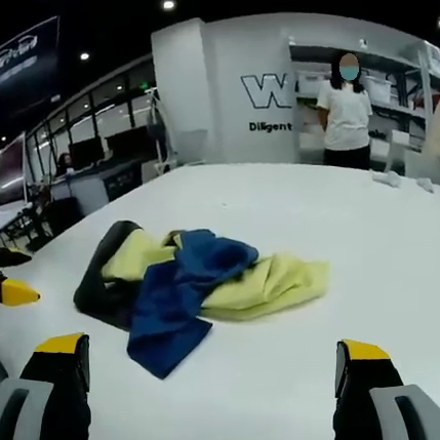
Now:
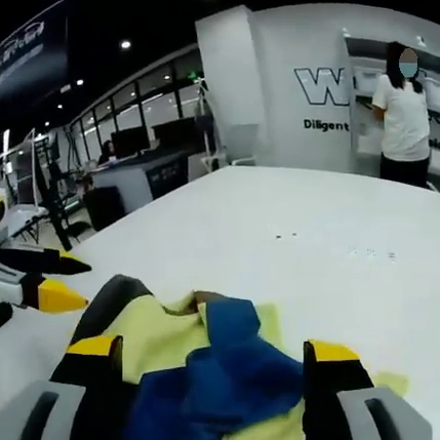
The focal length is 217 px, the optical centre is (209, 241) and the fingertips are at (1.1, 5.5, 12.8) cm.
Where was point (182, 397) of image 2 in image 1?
[173, 275]
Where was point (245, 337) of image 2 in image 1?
[208, 239]
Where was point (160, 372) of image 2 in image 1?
[157, 265]
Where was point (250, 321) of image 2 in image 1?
[210, 235]
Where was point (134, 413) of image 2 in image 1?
[138, 303]
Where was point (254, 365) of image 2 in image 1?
[216, 248]
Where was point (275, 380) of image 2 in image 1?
[230, 254]
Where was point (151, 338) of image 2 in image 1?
[147, 251]
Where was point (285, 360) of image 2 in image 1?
[236, 243]
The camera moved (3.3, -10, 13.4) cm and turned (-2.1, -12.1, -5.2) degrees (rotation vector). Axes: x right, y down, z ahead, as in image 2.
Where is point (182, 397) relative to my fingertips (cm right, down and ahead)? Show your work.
Match in image 1: (173, 275)
Lens distortion: too large to triangulate
Estimated depth ~ 14.8 cm
Right of the camera ~ -2.3 cm
Down from the camera ~ 13.2 cm
From the fingertips = (right, down, depth) - fingertips = (-2.3, 13.2, 14.8) - (1.1, 5.5, 12.8) = (-3.4, 7.7, 2.0) cm
Between the fingers? no
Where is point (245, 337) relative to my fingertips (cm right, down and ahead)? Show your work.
Match in image 1: (208, 239)
Lens distortion: too large to triangulate
Estimated depth ~ 18.5 cm
Right of the camera ~ 3.4 cm
Down from the camera ~ 8.9 cm
From the fingertips = (right, down, depth) - fingertips = (3.4, 8.9, 18.5) - (1.1, 5.5, 12.8) = (2.3, 3.4, 5.7) cm
Between the fingers? no
